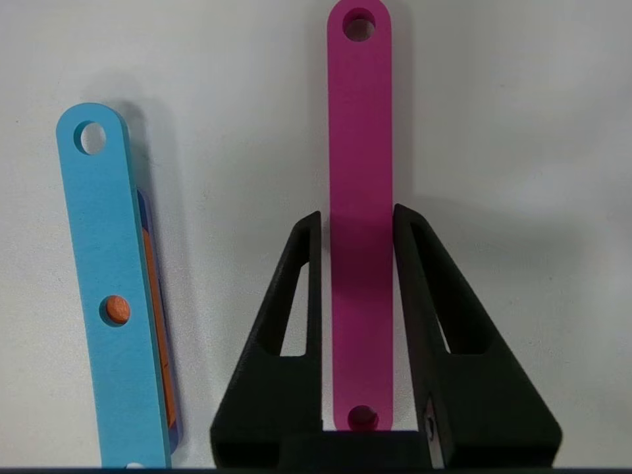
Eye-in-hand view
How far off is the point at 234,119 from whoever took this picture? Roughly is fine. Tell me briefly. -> 13 centimetres.
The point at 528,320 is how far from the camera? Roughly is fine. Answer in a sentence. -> It's 12 centimetres away.
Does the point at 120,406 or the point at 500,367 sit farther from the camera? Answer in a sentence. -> I'd go with the point at 120,406.
